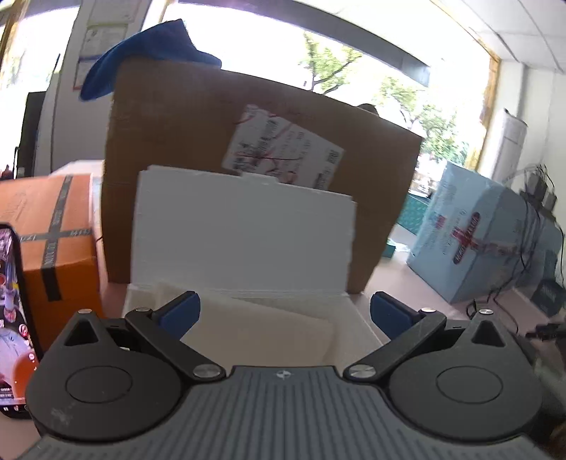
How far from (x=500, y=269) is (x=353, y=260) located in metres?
0.495

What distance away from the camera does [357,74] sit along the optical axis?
333.3cm

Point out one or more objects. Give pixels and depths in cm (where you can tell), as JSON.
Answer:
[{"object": "blue cloth", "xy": [148, 53], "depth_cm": 19.4}, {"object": "orange box", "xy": [46, 230]}, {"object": "light blue box", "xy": [485, 241], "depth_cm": 42.2}, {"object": "big brown carton", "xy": [255, 163], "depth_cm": 28.6}, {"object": "phone", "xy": [11, 318]}, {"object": "white plastic storage box", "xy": [354, 314], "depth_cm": 24.6}]

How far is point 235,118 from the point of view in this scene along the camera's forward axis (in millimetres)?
259

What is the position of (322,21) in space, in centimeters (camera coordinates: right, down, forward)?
(52.4, -287.1, 277.8)

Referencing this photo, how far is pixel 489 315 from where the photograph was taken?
0.076 metres

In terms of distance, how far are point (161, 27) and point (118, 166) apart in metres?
0.157

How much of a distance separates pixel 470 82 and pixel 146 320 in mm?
4054

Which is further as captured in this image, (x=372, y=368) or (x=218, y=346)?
(x=218, y=346)

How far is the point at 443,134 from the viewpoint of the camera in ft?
11.530

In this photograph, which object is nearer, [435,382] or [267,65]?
[435,382]

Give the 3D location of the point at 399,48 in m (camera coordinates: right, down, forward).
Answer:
(1.798, -2.842, 3.137)

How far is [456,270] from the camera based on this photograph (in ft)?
1.557

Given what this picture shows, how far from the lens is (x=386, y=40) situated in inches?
119.88

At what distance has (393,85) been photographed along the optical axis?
3483 millimetres

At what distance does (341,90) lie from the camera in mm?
3410

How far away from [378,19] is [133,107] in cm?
382.2

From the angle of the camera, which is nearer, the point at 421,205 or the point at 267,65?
the point at 421,205
